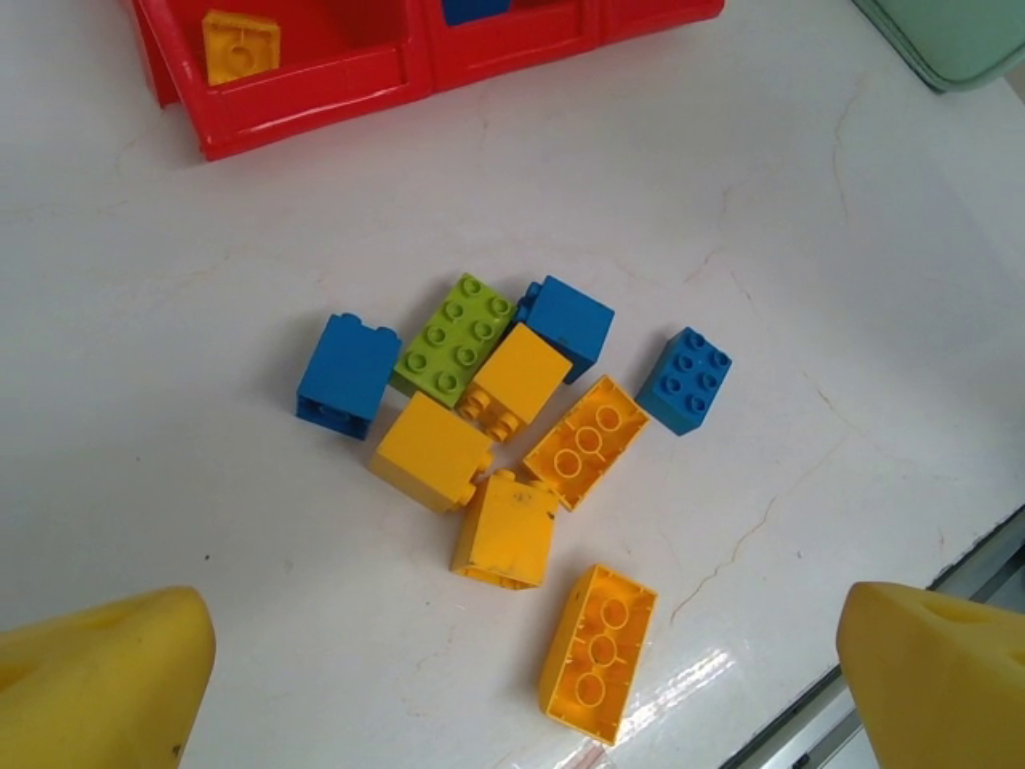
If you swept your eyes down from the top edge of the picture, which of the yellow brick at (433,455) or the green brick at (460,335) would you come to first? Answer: the green brick
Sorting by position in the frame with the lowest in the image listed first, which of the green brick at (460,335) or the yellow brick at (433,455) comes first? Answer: the yellow brick
